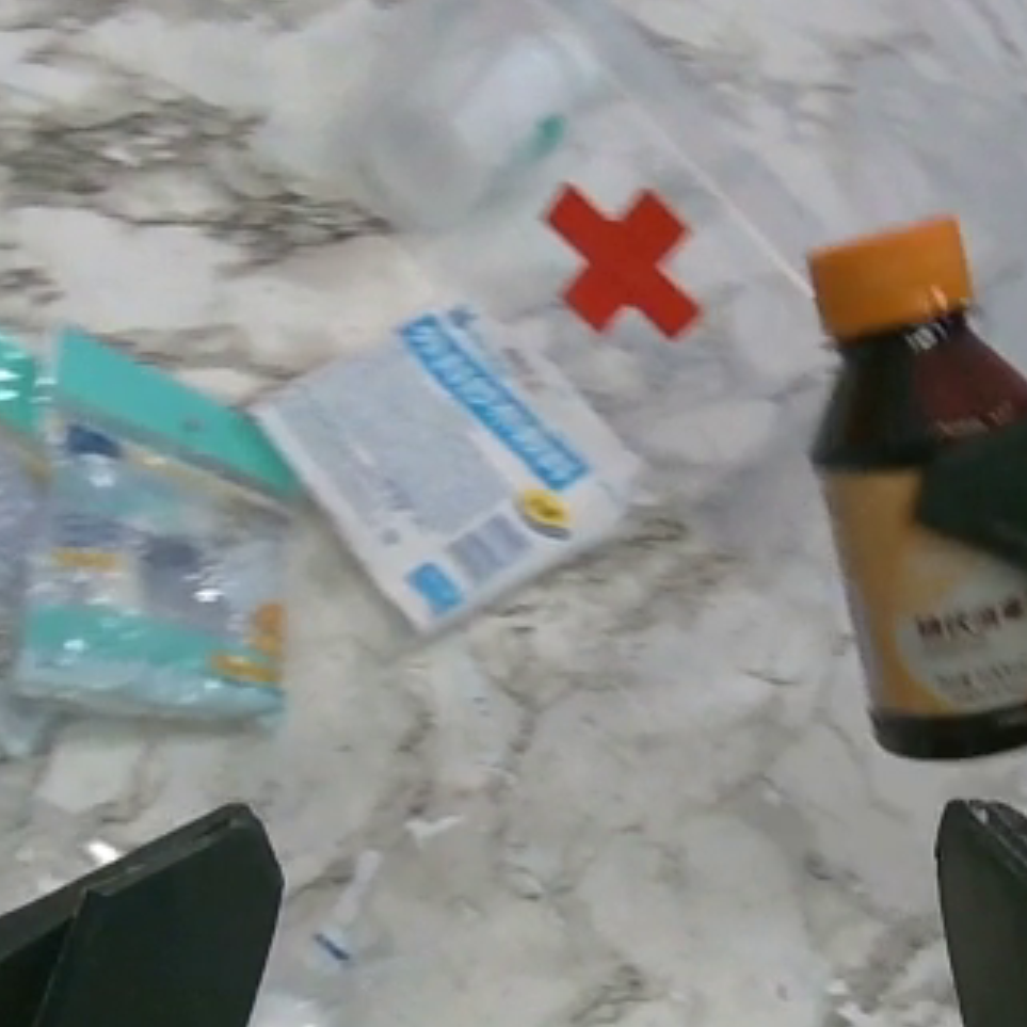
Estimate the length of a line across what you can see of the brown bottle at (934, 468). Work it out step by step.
True size ≈ 9.6 cm
Opposite edges: (882, 235), (998, 750)
Size in the image = √((998 − 882)² + (750 − 235)²) = 528 px
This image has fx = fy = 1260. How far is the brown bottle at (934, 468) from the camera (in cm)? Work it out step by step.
Distance from the camera = focal length × true size ÷ size in the image = 1260 × 9.6 ÷ 528 = 22.9 cm
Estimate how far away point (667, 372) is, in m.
0.477
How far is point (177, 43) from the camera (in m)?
0.401
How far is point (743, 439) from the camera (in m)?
0.490
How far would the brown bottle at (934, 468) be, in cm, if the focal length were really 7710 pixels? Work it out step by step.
Distance from the camera = focal length × true size ÷ size in the image = 7710 × 9.6 ÷ 528 = 140.2 cm
